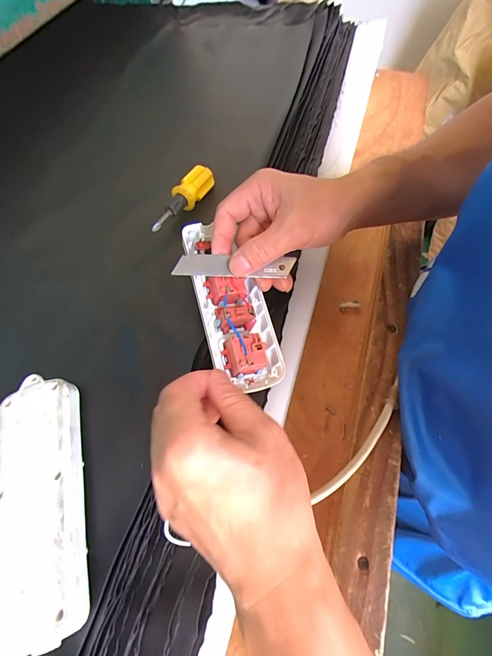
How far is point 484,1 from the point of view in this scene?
3.887 feet

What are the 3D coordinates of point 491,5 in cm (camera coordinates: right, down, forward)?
(88.5, -116.0, 120.3)

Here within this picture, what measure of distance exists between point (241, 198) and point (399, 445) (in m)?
0.236

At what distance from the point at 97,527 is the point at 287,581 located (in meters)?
0.139

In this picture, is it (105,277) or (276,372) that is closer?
(276,372)

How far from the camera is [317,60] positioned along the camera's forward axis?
50.0cm

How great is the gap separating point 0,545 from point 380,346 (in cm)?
31.2

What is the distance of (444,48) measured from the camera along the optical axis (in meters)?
1.320

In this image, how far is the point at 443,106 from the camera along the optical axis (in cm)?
144.6

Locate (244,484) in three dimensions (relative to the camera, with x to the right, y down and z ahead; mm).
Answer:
(-1, 74, 159)

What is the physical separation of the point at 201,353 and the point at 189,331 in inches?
0.90

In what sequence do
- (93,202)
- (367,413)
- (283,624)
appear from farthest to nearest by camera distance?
(93,202) → (367,413) → (283,624)

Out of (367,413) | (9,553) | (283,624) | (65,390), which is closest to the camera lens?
(283,624)

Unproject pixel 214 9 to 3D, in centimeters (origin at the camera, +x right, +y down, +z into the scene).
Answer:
(-5.6, -56.4, 59.2)

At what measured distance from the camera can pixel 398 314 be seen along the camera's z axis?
321 millimetres

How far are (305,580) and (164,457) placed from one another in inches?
3.27

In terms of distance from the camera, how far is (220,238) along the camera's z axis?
0.918 feet

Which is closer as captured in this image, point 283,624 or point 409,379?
point 283,624

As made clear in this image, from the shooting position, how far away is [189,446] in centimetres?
16.0

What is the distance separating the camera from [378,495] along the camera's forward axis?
0.247 m

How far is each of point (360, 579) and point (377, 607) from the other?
17 mm

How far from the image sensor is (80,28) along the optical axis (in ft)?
1.708
